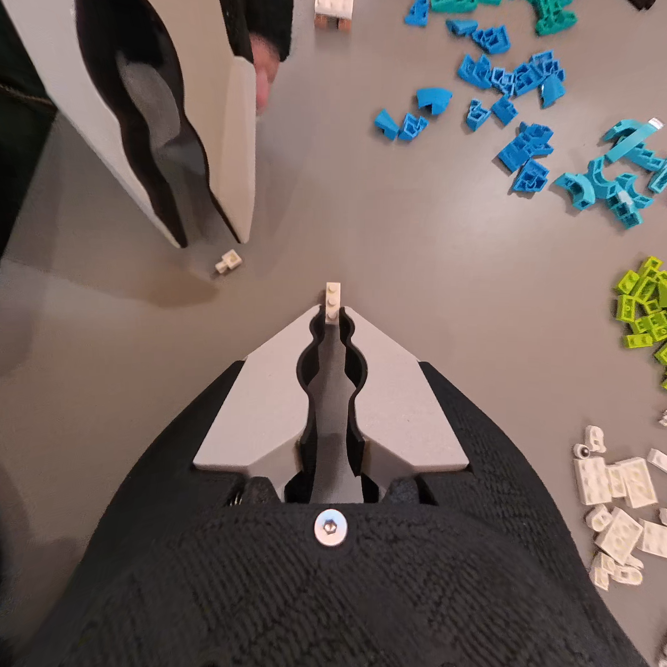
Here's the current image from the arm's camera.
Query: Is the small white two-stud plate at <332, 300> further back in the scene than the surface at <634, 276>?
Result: no
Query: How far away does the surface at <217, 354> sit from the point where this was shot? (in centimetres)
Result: 15.3 centimetres
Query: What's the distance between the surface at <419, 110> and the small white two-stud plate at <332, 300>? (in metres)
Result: 0.145 metres
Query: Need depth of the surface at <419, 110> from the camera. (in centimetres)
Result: 18.6 centimetres
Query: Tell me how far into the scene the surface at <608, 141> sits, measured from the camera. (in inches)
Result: 7.7 inches
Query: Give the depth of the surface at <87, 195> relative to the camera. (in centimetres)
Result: 15.7 centimetres
